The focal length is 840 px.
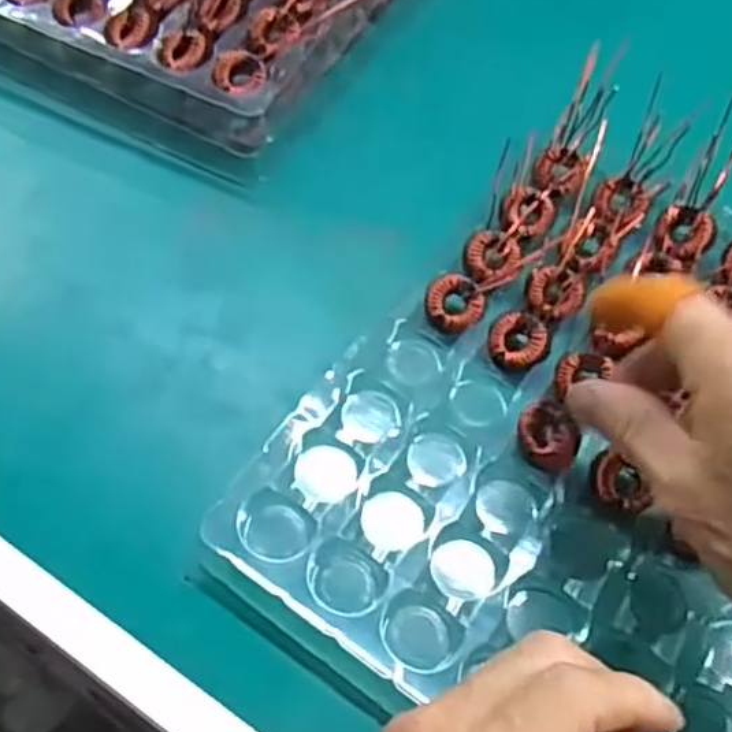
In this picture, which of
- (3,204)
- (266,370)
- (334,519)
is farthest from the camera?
(3,204)

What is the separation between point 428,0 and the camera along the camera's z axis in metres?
0.524

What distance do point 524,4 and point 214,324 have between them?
0.313 m

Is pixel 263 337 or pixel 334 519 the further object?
pixel 263 337

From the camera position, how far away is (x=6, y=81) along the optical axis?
0.475 metres

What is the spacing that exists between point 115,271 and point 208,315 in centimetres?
5.6

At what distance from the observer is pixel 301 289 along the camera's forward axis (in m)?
0.411

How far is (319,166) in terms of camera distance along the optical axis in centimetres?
45.2

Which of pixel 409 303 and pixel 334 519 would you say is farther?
pixel 409 303

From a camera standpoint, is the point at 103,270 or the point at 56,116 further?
the point at 56,116

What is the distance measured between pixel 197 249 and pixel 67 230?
0.070 meters

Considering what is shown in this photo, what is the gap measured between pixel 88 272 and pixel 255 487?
0.499 ft

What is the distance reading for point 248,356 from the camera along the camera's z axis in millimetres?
388

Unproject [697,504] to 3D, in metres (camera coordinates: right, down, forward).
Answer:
(0.101, 0.043, 0.268)

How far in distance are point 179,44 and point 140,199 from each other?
81mm

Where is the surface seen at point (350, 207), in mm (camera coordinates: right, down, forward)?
(-9, -82, 441)

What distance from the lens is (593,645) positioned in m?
0.314

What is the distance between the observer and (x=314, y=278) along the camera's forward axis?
41.5 cm

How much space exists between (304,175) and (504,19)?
18.9 cm

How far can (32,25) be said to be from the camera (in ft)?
1.451

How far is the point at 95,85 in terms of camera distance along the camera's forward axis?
1.495 ft

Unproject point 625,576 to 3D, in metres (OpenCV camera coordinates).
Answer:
(0.099, 0.081, 0.332)

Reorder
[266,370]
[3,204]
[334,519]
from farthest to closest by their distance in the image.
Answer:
[3,204] > [266,370] > [334,519]
